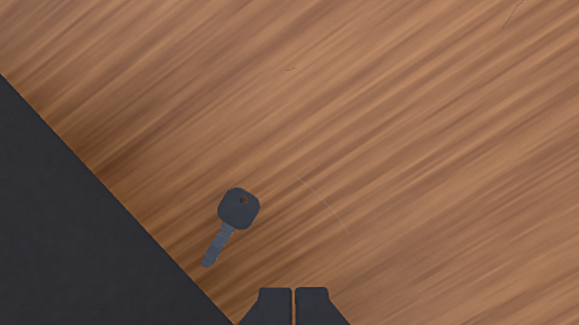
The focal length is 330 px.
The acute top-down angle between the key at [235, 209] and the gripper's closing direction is 58 deg.
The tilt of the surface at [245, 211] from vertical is 90 deg.
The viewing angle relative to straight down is 6 deg.
